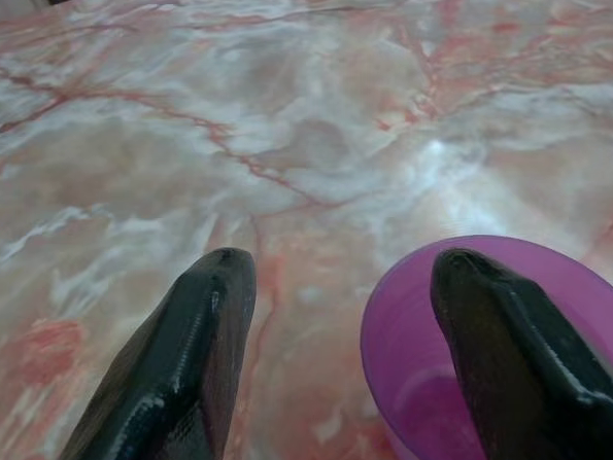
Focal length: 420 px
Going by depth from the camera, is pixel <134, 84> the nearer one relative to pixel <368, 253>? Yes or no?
no
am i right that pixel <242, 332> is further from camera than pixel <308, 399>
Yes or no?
no
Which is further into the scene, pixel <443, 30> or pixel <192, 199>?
pixel <443, 30>
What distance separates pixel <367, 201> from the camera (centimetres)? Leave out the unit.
26.3
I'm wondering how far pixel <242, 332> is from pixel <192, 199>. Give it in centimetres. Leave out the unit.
21.4
